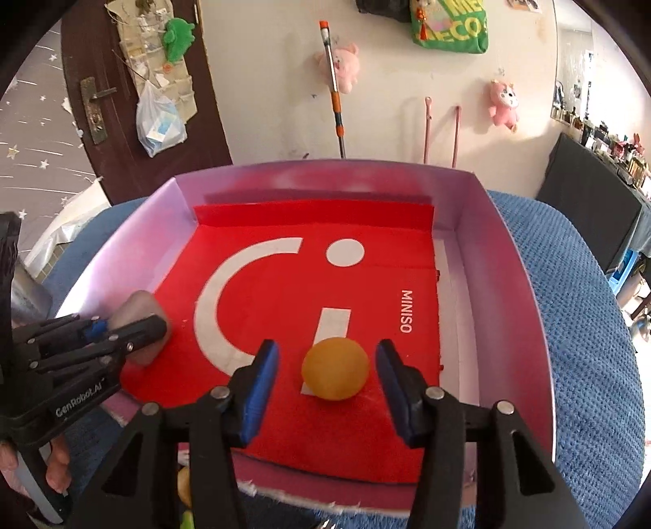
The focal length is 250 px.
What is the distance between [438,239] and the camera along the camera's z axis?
0.706 feet

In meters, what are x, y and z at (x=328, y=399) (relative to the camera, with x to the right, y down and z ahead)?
(0.001, 0.066, 0.129)

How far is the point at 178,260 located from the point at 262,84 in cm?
117.5

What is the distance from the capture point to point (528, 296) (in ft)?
0.31

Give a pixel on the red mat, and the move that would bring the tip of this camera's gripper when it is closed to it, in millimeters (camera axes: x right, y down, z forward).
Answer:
(285, 285), offset (-34, -34, 73)

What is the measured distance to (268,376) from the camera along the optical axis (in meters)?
0.10

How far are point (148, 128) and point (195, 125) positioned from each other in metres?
0.39

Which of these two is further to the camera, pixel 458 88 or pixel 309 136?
pixel 309 136

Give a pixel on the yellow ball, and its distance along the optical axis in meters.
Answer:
(336, 368), 0.134 meters

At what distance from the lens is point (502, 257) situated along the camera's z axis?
12.5cm

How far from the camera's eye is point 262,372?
0.303ft

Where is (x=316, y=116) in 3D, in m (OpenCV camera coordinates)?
(-0.046, -0.813, 1.025)

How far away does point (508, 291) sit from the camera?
0.376ft

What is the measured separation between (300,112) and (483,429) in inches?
52.02

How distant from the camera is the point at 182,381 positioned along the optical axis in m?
0.15

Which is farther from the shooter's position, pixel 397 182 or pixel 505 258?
pixel 397 182

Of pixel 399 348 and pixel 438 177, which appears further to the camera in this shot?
pixel 438 177

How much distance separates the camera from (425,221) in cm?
21.1

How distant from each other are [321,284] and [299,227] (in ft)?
0.25
